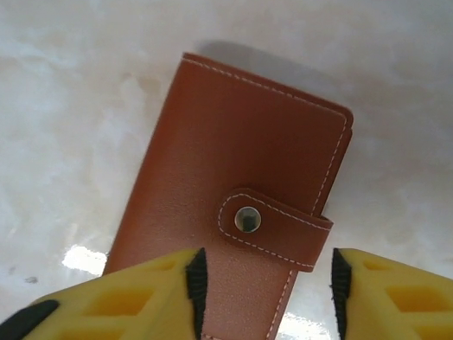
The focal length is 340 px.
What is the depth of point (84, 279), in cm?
15.1
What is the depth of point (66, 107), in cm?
15.0
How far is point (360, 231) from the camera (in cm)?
15.0
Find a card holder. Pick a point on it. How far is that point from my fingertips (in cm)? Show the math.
Where the fingertips would meet: pixel (270, 264), depth: about 9.3 cm
Card holder: pixel (245, 151), depth: about 13.0 cm
Ahead = object depth - fingertip depth = 13.0 - 9.3 = 3.7 cm
Right of the fingertips: about -0.9 cm
Down from the fingertips: about -2.9 cm
Straight-line distance = sqrt(ahead^2 + right^2 + down^2) = sqrt(3.7^2 + (-0.9)^2 + (-2.9)^2) = 4.8 cm
